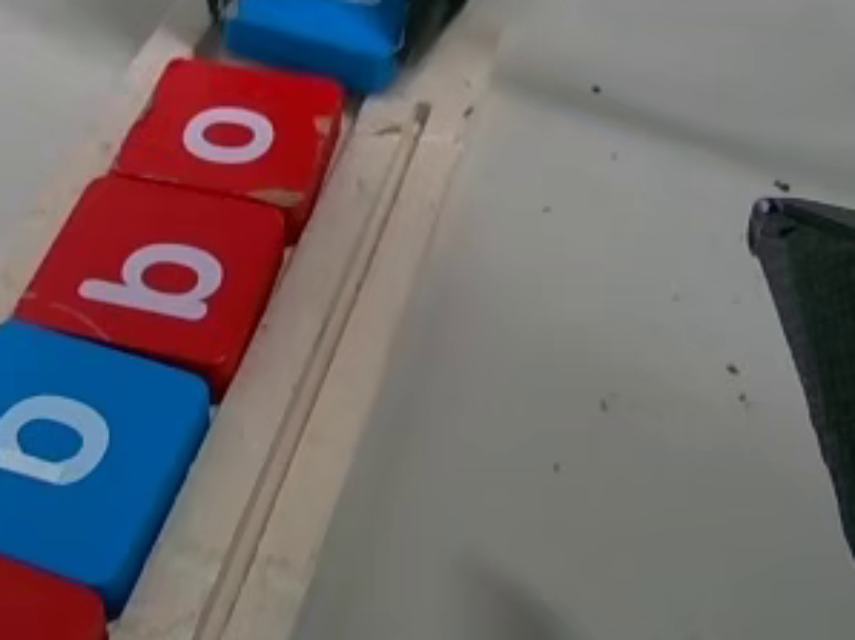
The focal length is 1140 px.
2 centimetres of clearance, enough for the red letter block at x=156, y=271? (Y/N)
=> N
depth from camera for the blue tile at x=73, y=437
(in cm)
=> 13.8 centimetres
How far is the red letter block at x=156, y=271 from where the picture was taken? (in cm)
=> 15.9 centimetres
